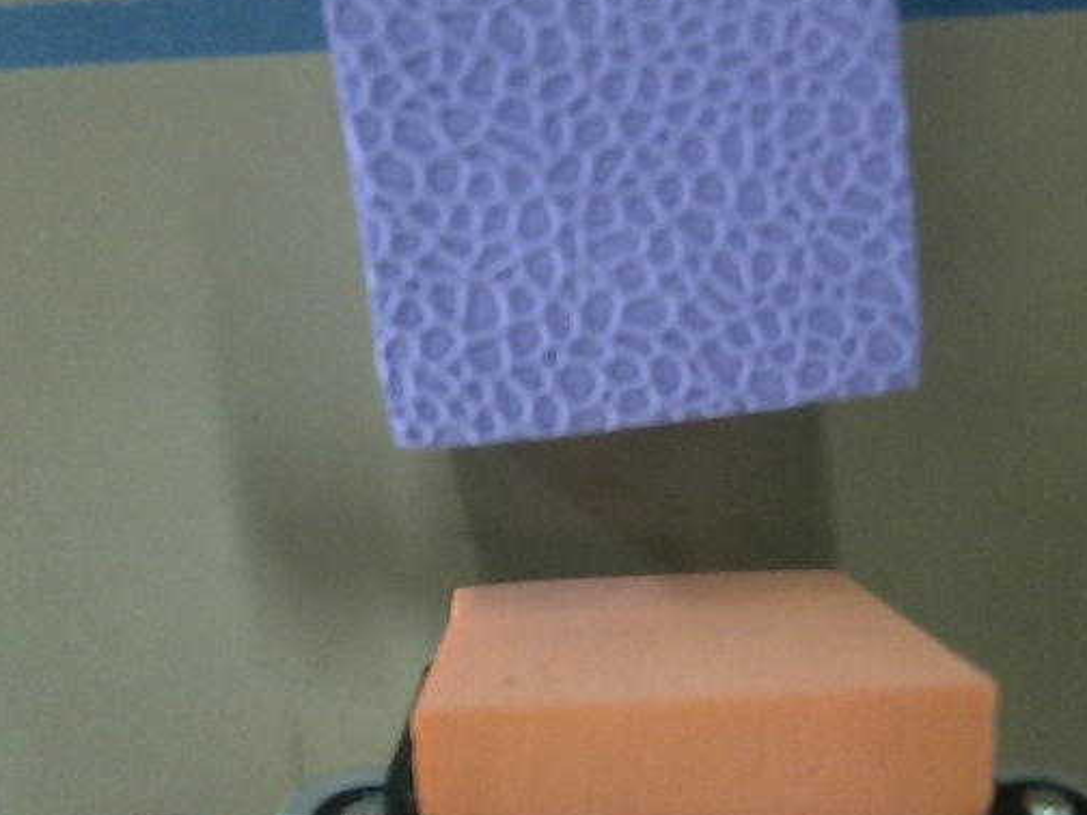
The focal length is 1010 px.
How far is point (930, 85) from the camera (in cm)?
16.8
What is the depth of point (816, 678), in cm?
11.1
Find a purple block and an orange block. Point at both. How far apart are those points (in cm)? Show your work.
Purple block: at (620, 188), depth ~ 10.4 cm
Orange block: at (697, 747), depth ~ 10.6 cm
Gap in the image plane ~ 5.9 cm
Depth gap = 10.6 - 10.4 = 0.2 cm
Straight-line distance = sqrt(gap in the image plane**2 + depth gap**2) = sqrt(5.9**2 + 0.2**2) = 5.9 cm
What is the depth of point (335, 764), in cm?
18.0
